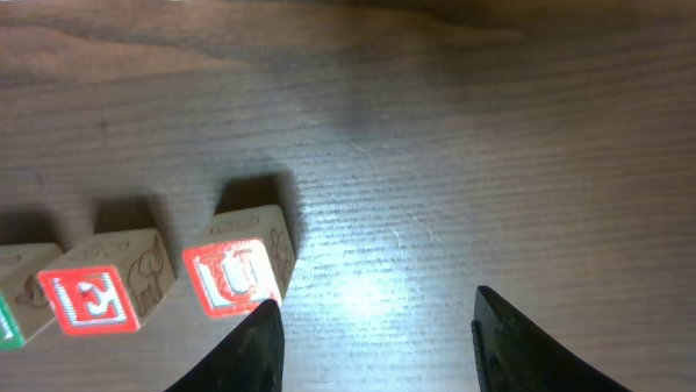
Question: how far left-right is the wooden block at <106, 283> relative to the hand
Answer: 3.8 inches to the left

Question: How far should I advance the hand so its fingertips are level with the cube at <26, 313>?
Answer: Approximately 1.6 inches

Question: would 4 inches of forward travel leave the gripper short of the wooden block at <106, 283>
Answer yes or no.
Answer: No

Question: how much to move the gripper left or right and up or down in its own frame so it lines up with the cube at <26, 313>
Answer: 5.3 inches to the left and 1.4 inches down

